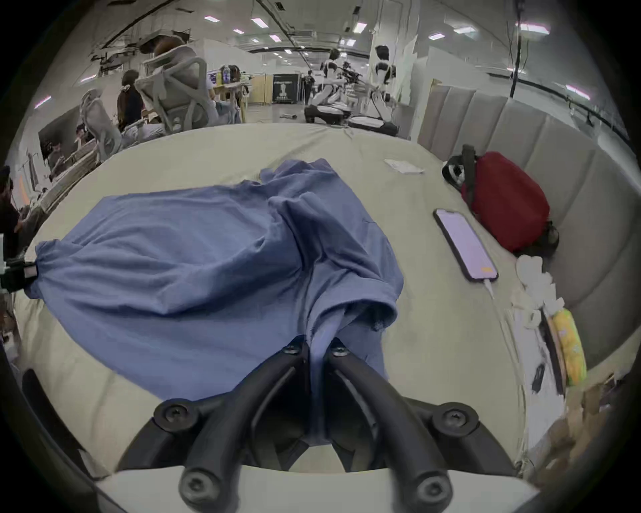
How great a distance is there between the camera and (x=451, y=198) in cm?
37.1

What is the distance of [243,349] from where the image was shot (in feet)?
0.41

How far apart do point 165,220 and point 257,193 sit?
0.470 ft

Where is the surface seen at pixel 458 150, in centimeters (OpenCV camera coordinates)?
(49.3, -38.2, 49.5)

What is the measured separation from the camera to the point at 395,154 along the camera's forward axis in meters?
0.53

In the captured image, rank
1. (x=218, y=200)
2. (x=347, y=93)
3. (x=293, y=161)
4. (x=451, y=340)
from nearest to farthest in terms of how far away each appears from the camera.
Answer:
(x=451, y=340) → (x=218, y=200) → (x=293, y=161) → (x=347, y=93)

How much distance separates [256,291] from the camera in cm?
15.8

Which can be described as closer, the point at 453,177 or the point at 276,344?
the point at 276,344

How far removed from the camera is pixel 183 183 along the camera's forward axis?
0.31 m

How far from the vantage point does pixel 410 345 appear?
0.497 feet

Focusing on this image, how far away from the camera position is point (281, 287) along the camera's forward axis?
0.533 ft

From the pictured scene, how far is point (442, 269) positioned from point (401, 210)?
12.6 cm

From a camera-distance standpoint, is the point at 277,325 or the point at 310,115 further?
the point at 310,115

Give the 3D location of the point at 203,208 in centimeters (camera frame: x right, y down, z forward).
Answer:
(-16.5, -6.8, 23.0)

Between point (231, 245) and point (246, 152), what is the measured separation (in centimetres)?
36.6

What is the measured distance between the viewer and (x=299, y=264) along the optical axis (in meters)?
0.17

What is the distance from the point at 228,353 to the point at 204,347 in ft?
0.07

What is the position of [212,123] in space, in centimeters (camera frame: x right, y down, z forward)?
(-72.5, -89.6, 93.2)

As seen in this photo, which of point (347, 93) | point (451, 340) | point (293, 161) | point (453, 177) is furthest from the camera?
point (347, 93)

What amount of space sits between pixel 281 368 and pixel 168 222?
0.825 ft

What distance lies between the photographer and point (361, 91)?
7.624 ft

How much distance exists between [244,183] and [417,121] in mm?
2991

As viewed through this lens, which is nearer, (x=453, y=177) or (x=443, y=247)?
(x=443, y=247)
